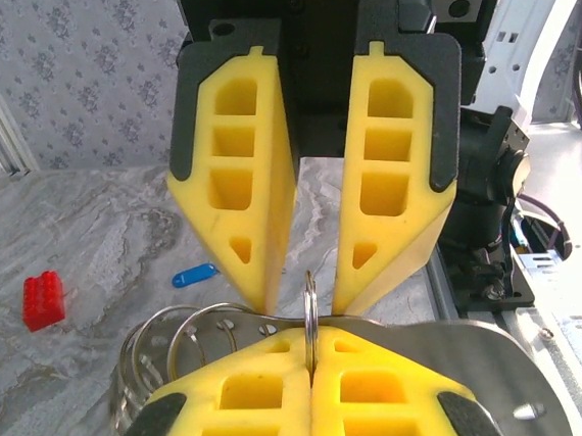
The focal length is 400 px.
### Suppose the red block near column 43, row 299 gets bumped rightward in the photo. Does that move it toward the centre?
Yes

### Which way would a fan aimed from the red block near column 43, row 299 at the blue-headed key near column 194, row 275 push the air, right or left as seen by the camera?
Right

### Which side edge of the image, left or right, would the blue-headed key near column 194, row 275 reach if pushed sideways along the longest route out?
Right

